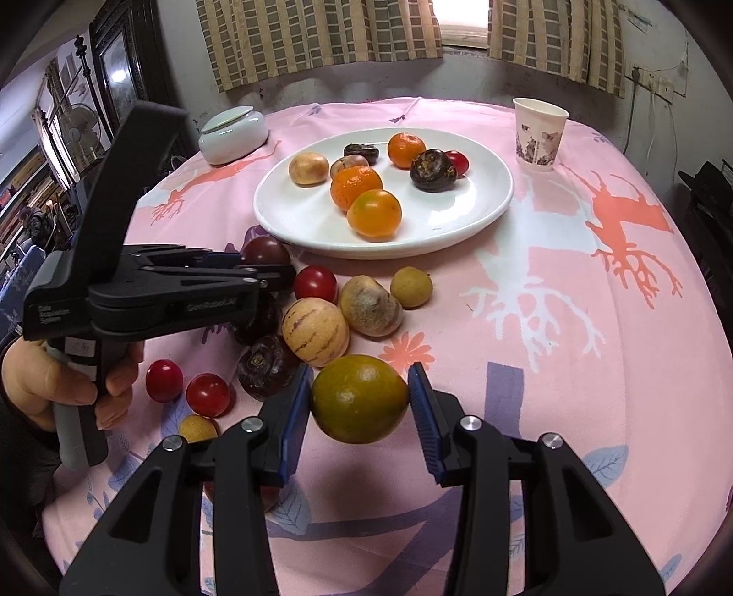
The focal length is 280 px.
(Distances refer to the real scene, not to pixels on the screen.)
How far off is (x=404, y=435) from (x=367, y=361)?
2.31 inches

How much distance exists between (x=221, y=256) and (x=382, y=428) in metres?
0.16

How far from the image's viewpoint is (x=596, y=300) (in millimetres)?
156

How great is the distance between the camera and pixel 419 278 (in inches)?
6.93

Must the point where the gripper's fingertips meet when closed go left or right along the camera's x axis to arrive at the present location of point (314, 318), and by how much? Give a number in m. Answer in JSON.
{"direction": "left", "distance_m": 0.027}

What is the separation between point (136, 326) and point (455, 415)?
0.411ft

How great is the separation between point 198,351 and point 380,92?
1.05m

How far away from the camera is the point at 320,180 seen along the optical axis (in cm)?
29.2

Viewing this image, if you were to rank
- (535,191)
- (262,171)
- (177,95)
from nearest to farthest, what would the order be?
(535,191) < (262,171) < (177,95)

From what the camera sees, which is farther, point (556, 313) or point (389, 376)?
point (556, 313)

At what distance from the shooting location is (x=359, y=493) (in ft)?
0.40

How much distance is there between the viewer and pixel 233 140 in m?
0.40

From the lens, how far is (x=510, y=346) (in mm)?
155

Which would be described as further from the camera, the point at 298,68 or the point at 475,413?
the point at 298,68

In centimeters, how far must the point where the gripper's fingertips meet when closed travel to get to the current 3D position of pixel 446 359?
5.7

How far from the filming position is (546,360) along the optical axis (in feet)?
0.47

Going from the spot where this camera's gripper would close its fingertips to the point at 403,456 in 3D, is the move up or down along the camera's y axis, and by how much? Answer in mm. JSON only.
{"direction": "down", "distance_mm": 45}

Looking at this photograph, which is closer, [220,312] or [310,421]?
[220,312]

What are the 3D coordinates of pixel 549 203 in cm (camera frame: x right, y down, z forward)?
(19.0, -9.8, 23.0)

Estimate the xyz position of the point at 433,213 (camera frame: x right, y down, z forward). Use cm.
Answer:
(6.3, -7.6, 23.8)

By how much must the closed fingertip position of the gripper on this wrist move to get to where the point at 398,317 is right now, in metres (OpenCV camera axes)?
(0.020, -0.026, 0.035)

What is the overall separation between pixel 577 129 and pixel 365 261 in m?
0.52

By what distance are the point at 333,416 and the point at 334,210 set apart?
0.675 feet

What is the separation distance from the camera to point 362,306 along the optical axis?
0.16 m

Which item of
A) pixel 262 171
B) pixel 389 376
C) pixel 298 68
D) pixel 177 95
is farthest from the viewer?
pixel 177 95

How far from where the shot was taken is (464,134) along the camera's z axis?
0.34 meters

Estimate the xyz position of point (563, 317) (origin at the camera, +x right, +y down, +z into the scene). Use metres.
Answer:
(0.137, 0.013, 0.157)
